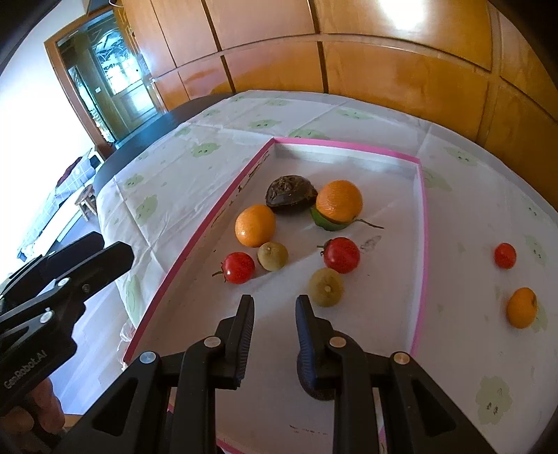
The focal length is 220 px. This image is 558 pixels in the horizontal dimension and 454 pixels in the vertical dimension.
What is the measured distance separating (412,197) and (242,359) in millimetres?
223

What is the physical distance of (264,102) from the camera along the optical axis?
0.442m

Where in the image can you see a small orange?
(521, 307)

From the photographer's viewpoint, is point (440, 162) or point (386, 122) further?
point (386, 122)

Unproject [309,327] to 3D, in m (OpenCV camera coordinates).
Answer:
(0.016, 0.038, 0.091)

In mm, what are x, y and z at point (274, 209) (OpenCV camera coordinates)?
(-1, -33, 205)

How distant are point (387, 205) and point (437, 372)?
16.5 cm

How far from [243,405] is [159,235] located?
215 millimetres

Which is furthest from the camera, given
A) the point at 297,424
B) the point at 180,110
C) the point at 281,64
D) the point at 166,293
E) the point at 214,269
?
the point at 180,110

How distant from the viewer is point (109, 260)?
3.75 inches

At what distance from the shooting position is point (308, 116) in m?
0.345

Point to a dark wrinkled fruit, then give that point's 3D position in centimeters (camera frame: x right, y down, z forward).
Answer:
(290, 194), at (1.5, -4.6, 19.5)

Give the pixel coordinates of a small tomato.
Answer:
[505, 256]

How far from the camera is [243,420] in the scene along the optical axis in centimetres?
11.6

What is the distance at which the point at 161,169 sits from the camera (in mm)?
359

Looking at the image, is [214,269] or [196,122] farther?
[196,122]

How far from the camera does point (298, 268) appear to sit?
0.178 metres

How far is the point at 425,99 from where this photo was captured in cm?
27.6

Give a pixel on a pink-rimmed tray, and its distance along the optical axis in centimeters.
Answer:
[424,224], 14.7 centimeters

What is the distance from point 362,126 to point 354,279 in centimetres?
27.3

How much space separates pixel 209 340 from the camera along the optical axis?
7.9 centimetres
